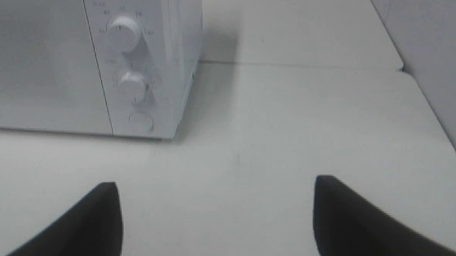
Estimate how far the round button located at (123, 29) sits to the left or right of the gripper tips.
[A] right: 9.4 cm [B] left: 9.4 cm
Answer:
B
How far is it, along the gripper's heading, from the fingertips to the round button located at (123, 29)?
[A] 34.3 cm [B] 67.1 cm
Answer:
A
